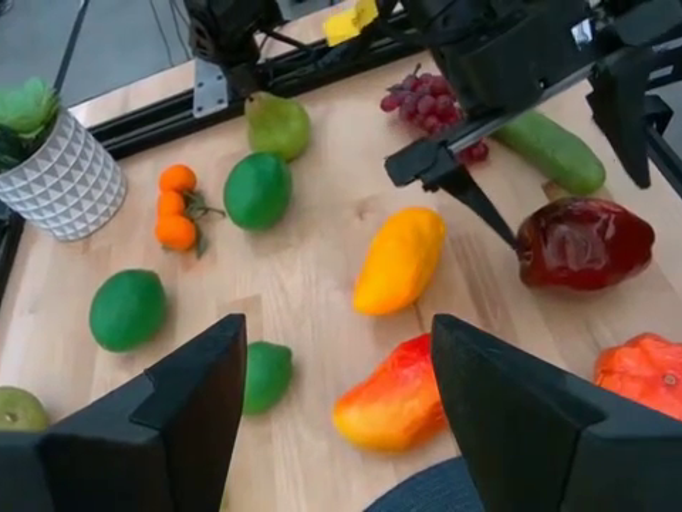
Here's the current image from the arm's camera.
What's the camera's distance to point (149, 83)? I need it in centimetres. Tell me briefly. About 70.3 centimetres.
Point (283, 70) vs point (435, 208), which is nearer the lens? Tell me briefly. Closer: point (435, 208)
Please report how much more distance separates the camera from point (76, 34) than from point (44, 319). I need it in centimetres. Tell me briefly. Point (76, 34) is 244.5 centimetres farther back.
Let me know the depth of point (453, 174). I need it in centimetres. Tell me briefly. It's roughly 30.2 centimetres from the lens.
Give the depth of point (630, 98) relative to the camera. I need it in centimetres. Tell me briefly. Close to 28.6 centimetres.
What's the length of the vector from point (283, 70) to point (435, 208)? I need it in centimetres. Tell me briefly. Looks like 30.1 centimetres.
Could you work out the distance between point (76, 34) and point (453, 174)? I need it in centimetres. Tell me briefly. Approximately 354.4 centimetres.
